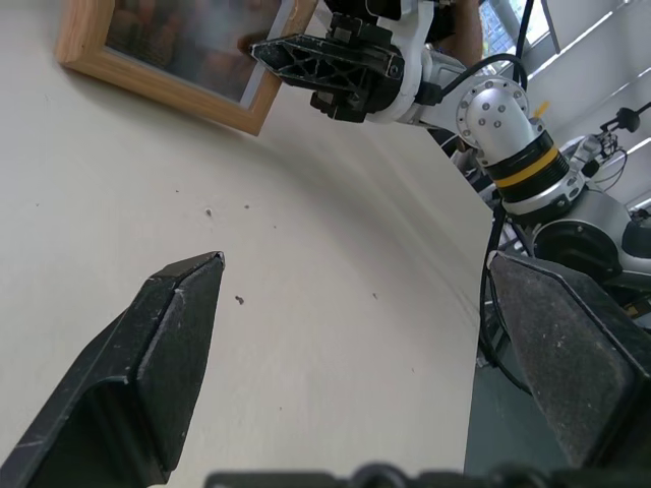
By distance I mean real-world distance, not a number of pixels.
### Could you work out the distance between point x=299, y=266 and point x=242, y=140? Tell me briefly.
I get 10.4 cm.

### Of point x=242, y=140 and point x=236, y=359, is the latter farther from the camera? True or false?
False

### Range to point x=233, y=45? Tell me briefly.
24.7 cm or so.

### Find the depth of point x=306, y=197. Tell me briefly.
It's roughly 30.1 cm from the lens.

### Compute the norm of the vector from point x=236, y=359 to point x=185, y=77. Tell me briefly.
Roughly 17.3 cm in a straight line.

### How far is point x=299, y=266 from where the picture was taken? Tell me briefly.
25.2 cm from the camera.

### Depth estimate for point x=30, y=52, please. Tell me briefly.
Around 20.1 cm.

